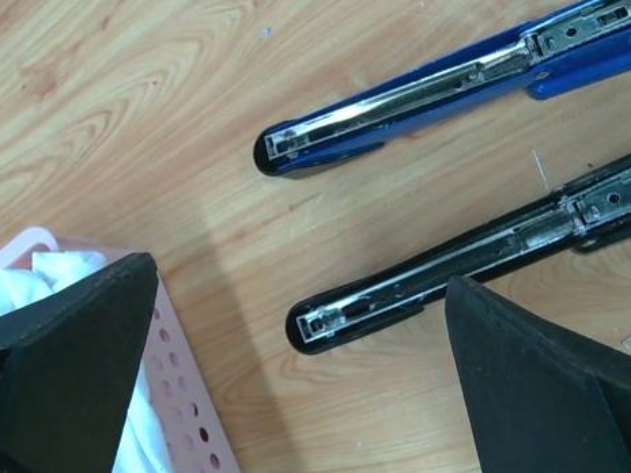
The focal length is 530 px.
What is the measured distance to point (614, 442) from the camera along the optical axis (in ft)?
0.25

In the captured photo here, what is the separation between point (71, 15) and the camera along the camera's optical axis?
38.4cm

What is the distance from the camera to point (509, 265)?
23.5cm

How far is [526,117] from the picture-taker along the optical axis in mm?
253

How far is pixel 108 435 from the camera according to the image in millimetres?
116

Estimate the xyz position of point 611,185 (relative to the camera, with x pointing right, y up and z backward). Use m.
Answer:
(0.118, 0.021, -0.215)

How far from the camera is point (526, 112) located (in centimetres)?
25.4

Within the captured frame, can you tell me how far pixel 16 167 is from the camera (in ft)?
1.32

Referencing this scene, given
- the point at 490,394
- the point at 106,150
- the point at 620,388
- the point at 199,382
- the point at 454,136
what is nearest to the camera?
the point at 620,388

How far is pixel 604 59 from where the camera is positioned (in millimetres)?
230

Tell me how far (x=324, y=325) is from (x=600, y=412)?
0.18 meters

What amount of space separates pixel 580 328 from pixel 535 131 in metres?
0.09

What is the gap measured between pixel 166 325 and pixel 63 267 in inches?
3.43

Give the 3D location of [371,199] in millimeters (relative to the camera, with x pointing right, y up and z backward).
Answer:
(30, 20, -284)

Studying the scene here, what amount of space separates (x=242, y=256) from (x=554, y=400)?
0.779ft

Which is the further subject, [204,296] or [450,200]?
[204,296]

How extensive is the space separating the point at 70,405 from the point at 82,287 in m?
0.03

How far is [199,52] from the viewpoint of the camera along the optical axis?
1.097 feet

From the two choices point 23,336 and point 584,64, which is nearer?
point 23,336

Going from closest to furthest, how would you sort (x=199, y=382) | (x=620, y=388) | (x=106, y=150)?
(x=620, y=388)
(x=199, y=382)
(x=106, y=150)

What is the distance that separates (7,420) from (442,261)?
0.20 meters

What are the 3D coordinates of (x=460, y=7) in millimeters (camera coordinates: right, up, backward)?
(74, 117, -268)

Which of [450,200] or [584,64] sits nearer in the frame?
[584,64]
